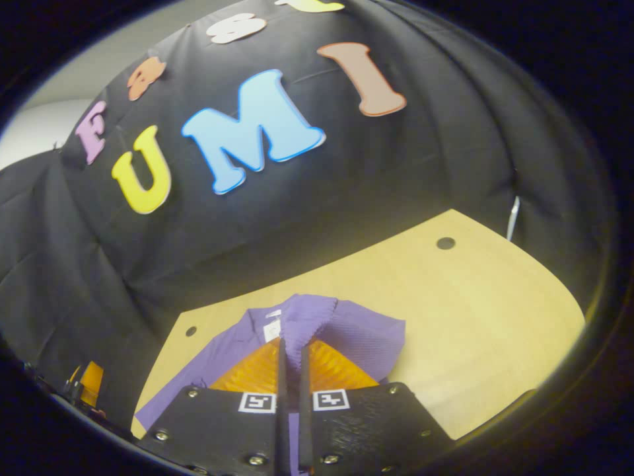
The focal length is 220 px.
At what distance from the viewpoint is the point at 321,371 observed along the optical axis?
0.080 m

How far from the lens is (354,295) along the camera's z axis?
47.8 centimetres

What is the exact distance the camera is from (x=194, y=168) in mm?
503

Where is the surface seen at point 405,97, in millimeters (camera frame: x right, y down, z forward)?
(262, -440, 430)

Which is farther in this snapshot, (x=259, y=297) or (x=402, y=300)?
(x=259, y=297)

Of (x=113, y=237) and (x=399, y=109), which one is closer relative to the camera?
(x=399, y=109)

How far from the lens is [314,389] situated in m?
0.064

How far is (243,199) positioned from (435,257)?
20.62 inches

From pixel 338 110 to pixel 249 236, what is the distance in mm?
459

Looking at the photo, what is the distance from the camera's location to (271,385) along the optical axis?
0.067 m

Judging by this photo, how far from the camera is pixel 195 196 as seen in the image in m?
0.535

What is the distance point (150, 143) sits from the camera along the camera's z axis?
1.503 feet

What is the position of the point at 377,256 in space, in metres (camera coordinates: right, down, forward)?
(0.169, 0.056, 0.574)

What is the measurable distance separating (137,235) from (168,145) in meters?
0.394

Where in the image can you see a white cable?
(512, 218)

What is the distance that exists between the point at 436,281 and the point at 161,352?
0.860 m

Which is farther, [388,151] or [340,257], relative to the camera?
[340,257]

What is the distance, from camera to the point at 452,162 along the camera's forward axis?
0.502 metres
